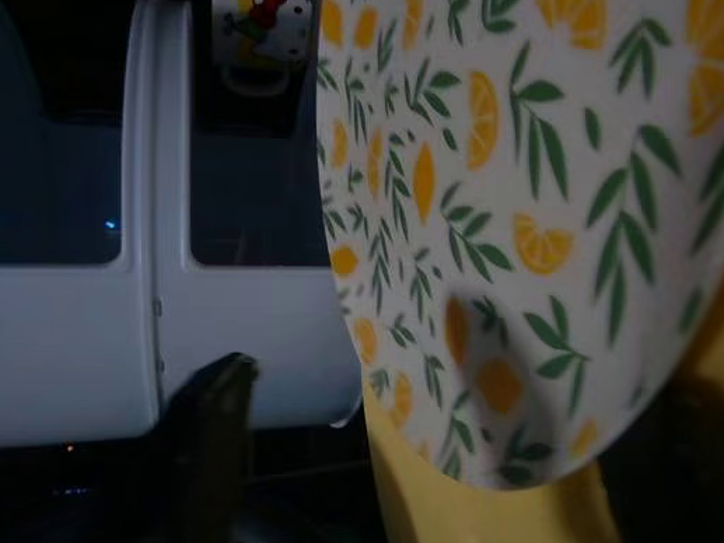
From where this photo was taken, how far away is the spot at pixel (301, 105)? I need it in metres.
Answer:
Depth: 0.407 m.
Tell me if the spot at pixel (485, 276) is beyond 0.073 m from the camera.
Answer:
yes
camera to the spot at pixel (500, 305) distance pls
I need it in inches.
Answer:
Close to 4.8 in.
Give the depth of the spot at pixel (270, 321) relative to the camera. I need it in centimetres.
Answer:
23.7 cm, roughly.
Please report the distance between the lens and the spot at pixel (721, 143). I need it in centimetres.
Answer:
7.2 cm from the camera.
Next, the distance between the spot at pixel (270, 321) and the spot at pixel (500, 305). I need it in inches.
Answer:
It's about 5.3 in.
